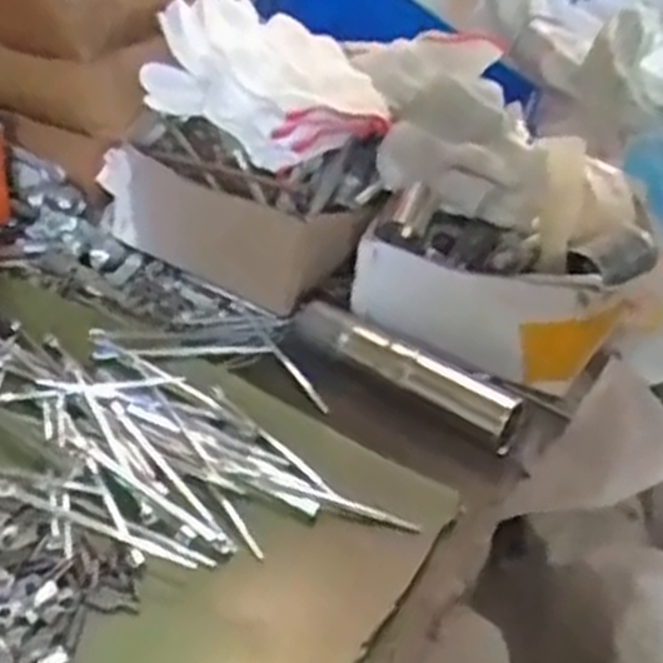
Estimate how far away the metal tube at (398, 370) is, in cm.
49.2
